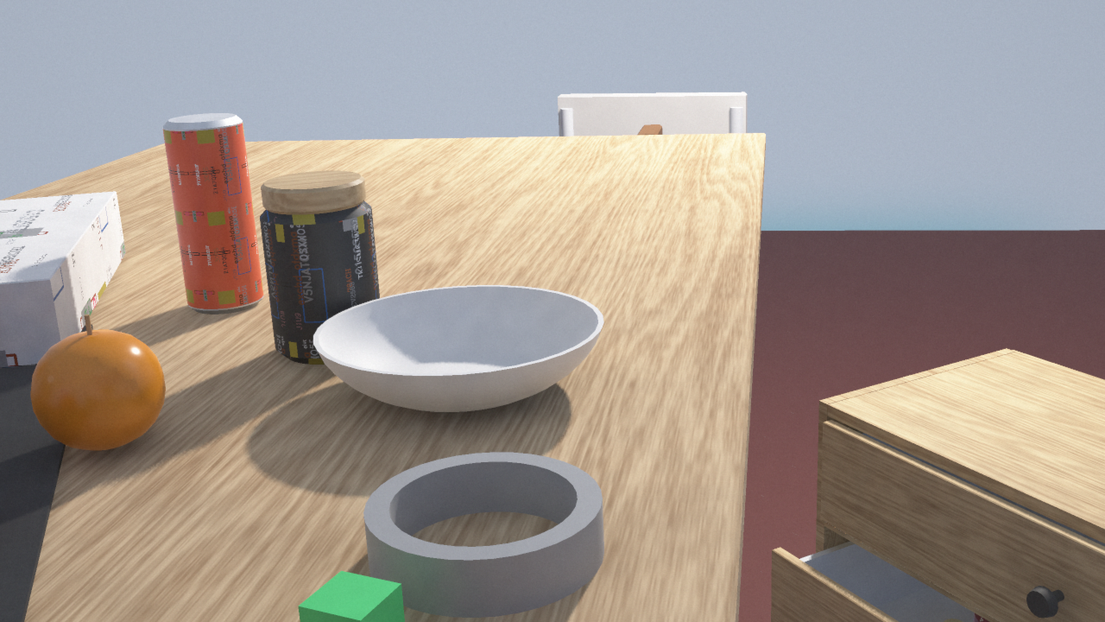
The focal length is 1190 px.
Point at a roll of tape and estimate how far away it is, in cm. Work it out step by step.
Pixel: (493, 568)
Edge pixels: (367, 542), (602, 527)
Apparent size = √((602 - 367)² + (542 - 527)²) = 235 px
Actual size ≈ 9.1 cm
Depth = focal length · actual size / apparent size = 1190 · 9.1 / 235 = 46.1 cm
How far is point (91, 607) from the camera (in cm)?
46.2
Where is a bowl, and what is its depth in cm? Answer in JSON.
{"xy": [459, 345], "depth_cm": 72.1}
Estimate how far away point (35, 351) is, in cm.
73.5
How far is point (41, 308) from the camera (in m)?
0.728
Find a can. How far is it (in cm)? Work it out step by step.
Pixel: (213, 212)
Edge pixels: (201, 114), (226, 313)
Apparent size = √((226 - 201)² + (313 - 114)²) = 201 px
Actual size ≈ 13.7 cm
Depth = focal length · actual size / apparent size = 1190 · 13.7 / 201 = 81.1 cm
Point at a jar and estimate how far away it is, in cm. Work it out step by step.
Pixel: (316, 254)
Edge pixels: (266, 273), (375, 261)
Apparent size = √((375 - 266)² + (273 - 261)²) = 110 px
Actual size ≈ 6.5 cm
Depth = focal length · actual size / apparent size = 1190 · 6.5 / 110 = 70.3 cm
